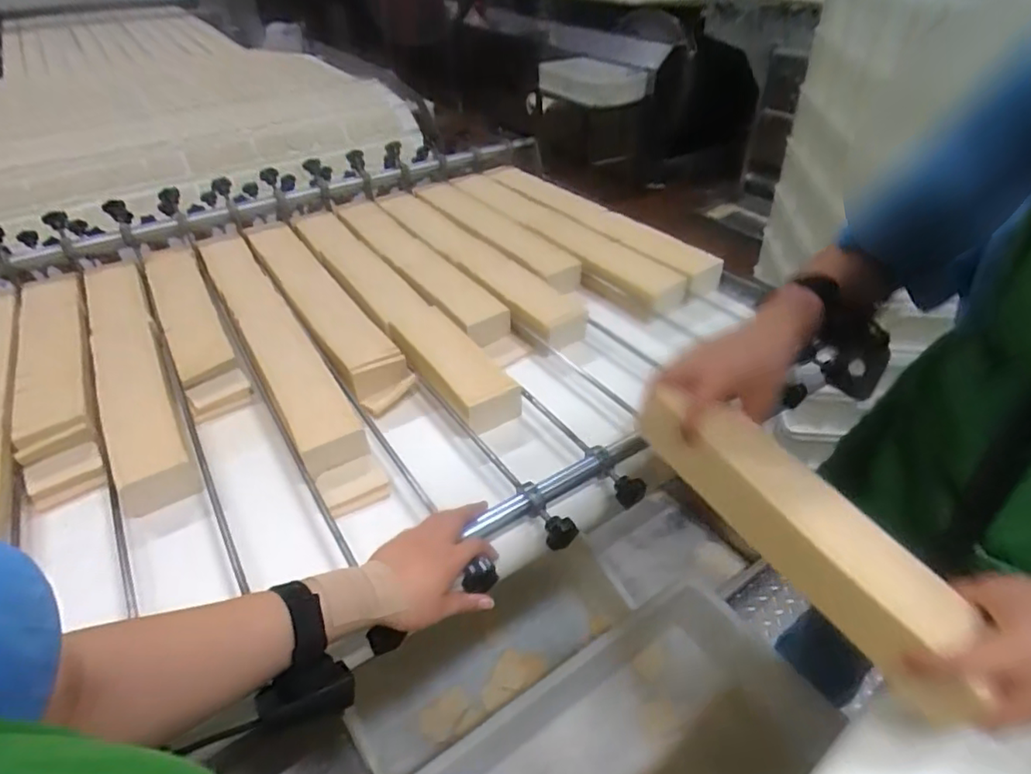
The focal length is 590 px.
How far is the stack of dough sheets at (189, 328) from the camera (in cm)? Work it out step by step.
Edge pixels: (163, 251), (211, 378)
Real size ≈ 21.7 cm
Size in pixels = √((211 − 163)² + (378 − 251)²) = 136 px
Depth = focal length × real size ÷ size in pixels = 590 × 21.7 ÷ 136 = 94.1 cm
